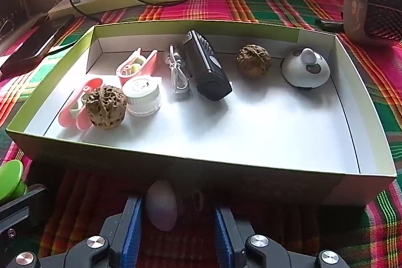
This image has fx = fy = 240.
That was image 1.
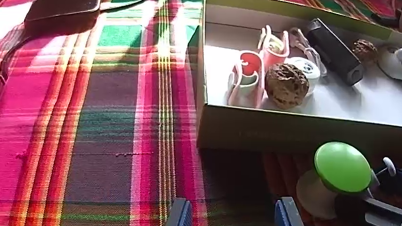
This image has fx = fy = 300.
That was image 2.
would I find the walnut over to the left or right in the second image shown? Right
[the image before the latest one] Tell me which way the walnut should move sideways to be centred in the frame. Right
